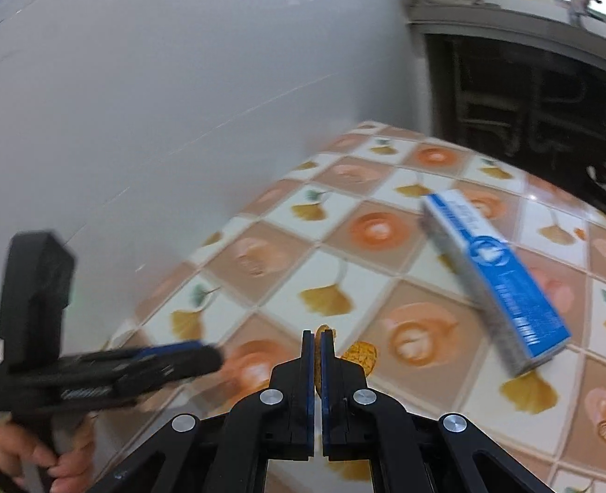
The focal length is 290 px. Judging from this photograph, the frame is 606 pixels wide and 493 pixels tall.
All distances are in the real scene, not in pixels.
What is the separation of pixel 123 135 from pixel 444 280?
14.20 inches

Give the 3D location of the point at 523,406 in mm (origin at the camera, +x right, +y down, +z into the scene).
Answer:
(148, 105, 127)

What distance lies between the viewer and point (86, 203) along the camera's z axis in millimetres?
245

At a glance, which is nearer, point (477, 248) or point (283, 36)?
point (477, 248)

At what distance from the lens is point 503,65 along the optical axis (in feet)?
2.742

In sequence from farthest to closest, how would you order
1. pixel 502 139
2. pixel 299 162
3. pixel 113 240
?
pixel 502 139 > pixel 299 162 > pixel 113 240

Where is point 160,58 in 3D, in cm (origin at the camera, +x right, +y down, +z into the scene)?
(-17.1, -22.5, 25.4)

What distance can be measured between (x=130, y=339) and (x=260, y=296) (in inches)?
5.95

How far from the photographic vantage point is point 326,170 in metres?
0.411

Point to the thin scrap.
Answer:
[326, 329]

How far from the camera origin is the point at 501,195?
0.288 m

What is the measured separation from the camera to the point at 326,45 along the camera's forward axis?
1.542 ft

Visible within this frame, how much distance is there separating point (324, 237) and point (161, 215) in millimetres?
208

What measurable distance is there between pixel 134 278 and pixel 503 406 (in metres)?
0.399

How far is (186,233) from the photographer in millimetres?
369

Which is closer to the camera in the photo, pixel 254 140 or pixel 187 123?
pixel 187 123

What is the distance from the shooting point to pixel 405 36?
714 mm

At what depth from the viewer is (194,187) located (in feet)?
1.192
